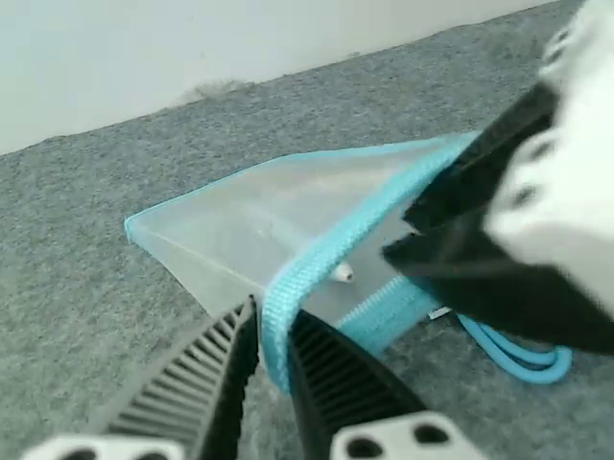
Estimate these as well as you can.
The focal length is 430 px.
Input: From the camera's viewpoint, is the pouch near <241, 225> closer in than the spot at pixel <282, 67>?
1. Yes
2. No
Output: 1.
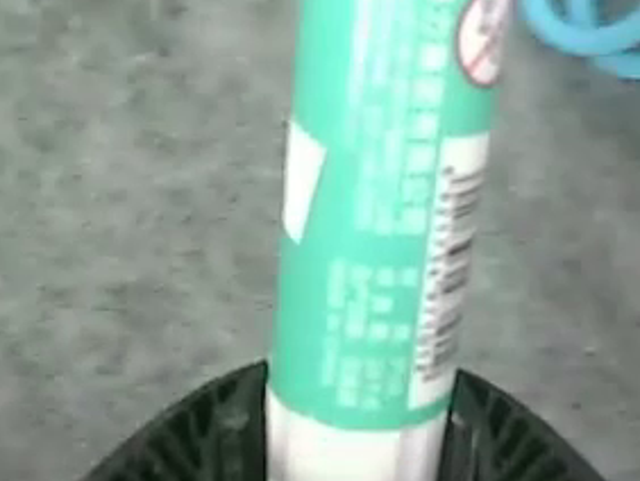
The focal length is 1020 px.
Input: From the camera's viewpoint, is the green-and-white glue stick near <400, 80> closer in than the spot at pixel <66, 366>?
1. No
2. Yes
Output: 2.
